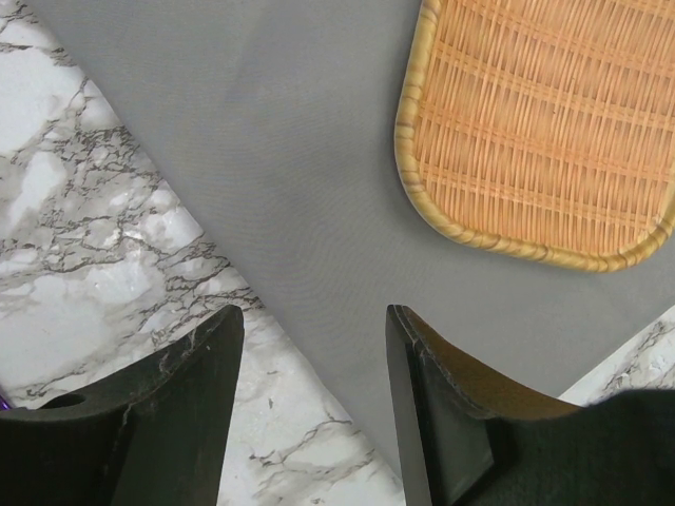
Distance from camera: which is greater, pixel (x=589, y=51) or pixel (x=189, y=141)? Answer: Pixel (x=589, y=51).
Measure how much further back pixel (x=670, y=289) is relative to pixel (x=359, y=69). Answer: 56 millimetres.
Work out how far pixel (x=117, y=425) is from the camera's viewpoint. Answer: 61 millimetres.
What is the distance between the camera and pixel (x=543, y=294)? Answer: 291 millimetres.
